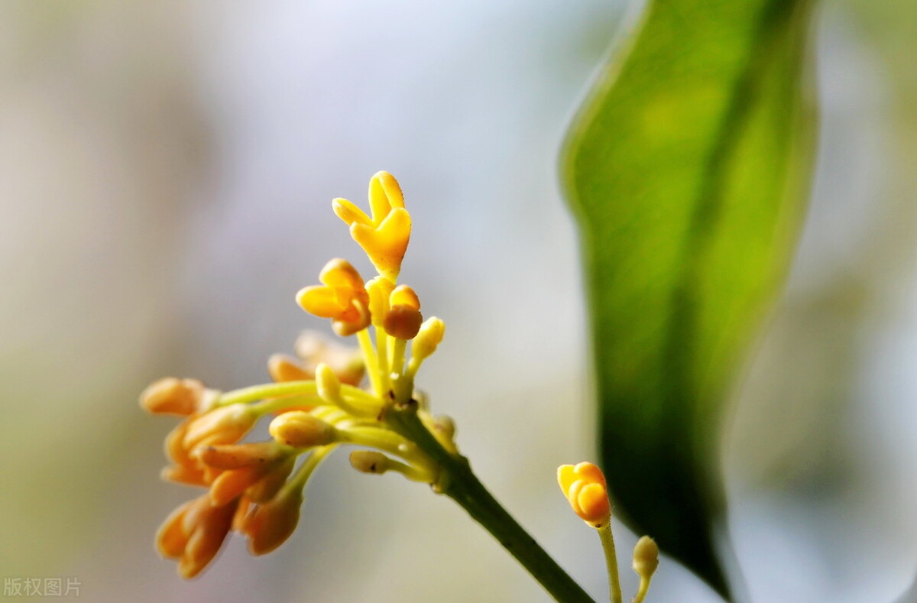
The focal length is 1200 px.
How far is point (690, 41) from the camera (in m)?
0.09
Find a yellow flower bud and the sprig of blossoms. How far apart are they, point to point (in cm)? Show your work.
Yellow flower bud: pixel (380, 225), depth ~ 7.5 cm
Sprig of blossoms: pixel (308, 402), depth ~ 7.7 cm
Offset in the image plane ~ 1.2 cm
Depth offset = 7.7 - 7.5 = 0.2 cm
Distance = sqrt(offset in the image plane**2 + depth offset**2) = sqrt(1.2**2 + 0.2**2) = 1.2 cm
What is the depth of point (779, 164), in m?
0.09
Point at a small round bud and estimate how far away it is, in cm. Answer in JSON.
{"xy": [176, 397], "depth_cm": 8.2}
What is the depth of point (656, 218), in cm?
9.5
